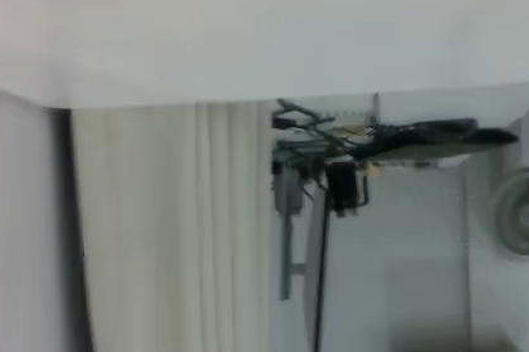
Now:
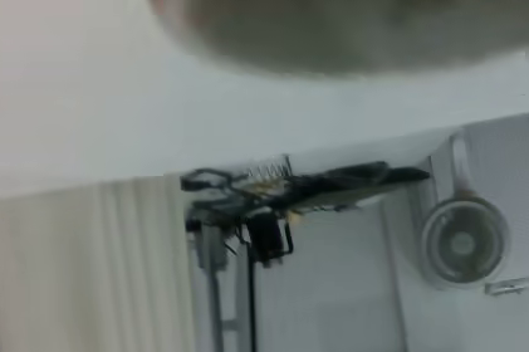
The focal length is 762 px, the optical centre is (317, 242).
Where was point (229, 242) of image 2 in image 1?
[307, 186]
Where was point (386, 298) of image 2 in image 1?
[455, 262]
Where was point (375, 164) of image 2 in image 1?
[463, 120]
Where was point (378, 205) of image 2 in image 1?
[459, 167]
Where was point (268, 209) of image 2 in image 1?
[349, 158]
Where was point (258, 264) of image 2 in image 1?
[332, 212]
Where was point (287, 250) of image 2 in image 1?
[362, 202]
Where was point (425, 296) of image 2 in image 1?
[495, 264]
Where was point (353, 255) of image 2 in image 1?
[427, 215]
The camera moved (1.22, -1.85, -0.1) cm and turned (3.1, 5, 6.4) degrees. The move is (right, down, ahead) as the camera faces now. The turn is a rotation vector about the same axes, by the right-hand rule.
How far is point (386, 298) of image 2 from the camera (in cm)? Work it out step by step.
Match in image 1: (455, 262)
Lens distortion: small
Without the rotation = (455, 262) rotated by (-3.1, -5, -6.4) degrees = (391, 291)
Shift in y = 291 - 298 = -7 px, too small to triangulate
Depth ≈ 196.2 cm
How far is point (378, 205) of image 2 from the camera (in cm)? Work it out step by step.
Match in image 1: (459, 167)
Lens distortion: small
Without the rotation = (459, 167) rotated by (-3.1, -5, -6.4) degrees = (384, 198)
Shift in y = 198 - 205 = -7 px, too small to triangulate
Depth ≈ 195.9 cm
